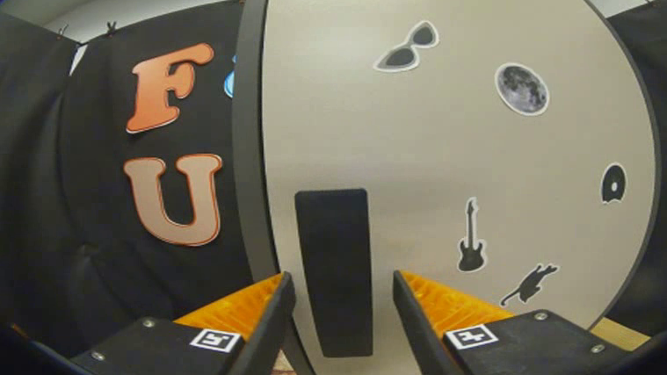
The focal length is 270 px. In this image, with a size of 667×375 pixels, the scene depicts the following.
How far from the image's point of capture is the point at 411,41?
13.9cm

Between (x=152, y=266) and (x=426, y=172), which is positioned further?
(x=152, y=266)

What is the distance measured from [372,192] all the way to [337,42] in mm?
107

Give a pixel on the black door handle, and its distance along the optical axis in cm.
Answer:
(334, 270), 15.6 cm

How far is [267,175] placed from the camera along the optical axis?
0.498 feet

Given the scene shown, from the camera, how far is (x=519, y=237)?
0.151m

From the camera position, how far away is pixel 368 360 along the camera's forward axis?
6.61 inches

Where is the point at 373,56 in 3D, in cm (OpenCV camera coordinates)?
(2.4, -9.0, 14.1)

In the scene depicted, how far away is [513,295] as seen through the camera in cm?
15.7

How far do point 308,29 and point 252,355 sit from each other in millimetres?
194

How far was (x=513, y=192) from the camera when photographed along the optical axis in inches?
5.81

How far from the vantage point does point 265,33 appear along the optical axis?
14.1 cm

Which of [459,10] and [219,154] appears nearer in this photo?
[459,10]

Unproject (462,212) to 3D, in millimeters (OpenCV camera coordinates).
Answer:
(80, 18, 151)

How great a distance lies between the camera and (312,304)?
0.525 feet

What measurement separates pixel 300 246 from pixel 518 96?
0.611 feet

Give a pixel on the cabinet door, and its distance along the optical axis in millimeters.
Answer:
(443, 161), 147 millimeters

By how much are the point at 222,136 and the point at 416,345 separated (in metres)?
0.687

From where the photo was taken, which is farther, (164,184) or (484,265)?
(164,184)
